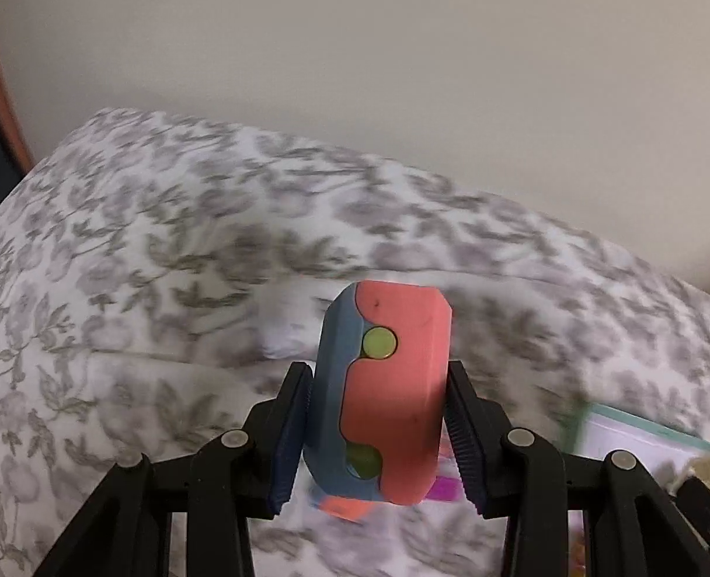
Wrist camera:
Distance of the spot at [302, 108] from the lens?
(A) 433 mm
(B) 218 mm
(A) 433 mm
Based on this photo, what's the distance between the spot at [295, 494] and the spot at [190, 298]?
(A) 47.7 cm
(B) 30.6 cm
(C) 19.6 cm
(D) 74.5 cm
(C) 19.6 cm
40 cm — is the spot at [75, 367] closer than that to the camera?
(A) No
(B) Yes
(B) Yes
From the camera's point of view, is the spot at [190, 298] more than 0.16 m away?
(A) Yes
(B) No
(A) Yes
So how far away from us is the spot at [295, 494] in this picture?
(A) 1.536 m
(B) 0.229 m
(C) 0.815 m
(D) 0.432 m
(B) 0.229 m
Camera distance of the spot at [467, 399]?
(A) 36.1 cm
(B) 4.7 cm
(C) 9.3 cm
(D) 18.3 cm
(C) 9.3 cm
